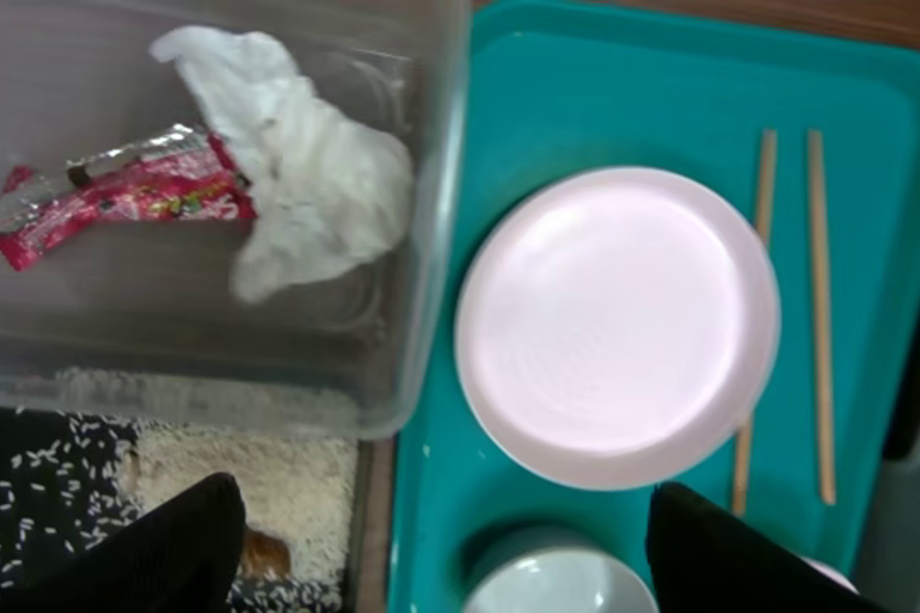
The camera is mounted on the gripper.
> Operator question: how far should I jog the arm left/right and up/down to center on the teal serving tray at (610, 85)? Measure in cm. No need to be exact. Positive means left and up.
[-9, 5]
> Identify whether the tissue at (327, 169) is left or right of the gripper in the image.
left
> From the fingertips, how far forward (along the gripper axis) is the tissue at (327, 169)? Measure in cm. No need to be exact.
20
> how far forward must the claw go to be level with the teal serving tray at (610, 85)
Measure in cm. No need to be exact.
26
